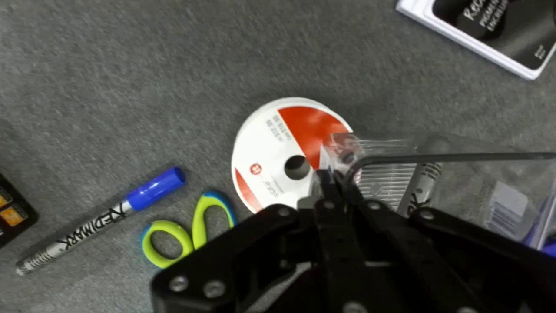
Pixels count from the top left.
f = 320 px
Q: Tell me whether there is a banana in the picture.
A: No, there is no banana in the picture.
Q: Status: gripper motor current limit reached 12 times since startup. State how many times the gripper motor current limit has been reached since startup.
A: 12 times
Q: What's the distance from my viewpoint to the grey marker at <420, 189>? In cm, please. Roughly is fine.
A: 19 cm
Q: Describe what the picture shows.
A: A black gripper reaches over a grey surface holding a round white and red spool, a marker, green-handled scissors, clear plastic packaging and a black and white box.
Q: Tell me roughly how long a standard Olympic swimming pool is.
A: A standard Olympic swimming pool is 50 metres long.
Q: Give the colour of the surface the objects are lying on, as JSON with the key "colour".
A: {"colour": "grey"}
